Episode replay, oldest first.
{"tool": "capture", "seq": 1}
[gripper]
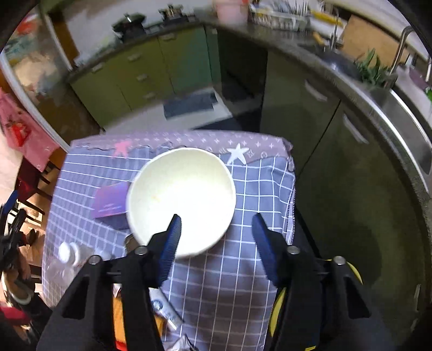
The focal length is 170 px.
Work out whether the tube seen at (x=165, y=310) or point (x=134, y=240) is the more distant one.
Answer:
Point (x=134, y=240).
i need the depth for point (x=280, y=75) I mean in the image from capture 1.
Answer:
55.4 centimetres.
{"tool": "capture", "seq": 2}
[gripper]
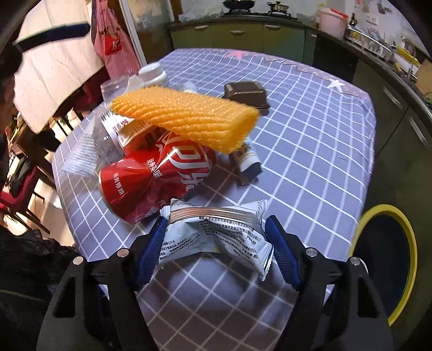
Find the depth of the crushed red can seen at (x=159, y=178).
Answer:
12.8 centimetres.
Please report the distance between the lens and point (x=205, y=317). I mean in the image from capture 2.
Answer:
10.8 centimetres.
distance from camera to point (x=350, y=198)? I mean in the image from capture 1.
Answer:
43.3 centimetres.
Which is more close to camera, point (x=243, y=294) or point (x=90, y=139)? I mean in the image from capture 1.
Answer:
Point (x=243, y=294).
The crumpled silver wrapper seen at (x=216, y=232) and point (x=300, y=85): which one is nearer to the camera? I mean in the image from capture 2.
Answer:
The crumpled silver wrapper seen at (x=216, y=232).
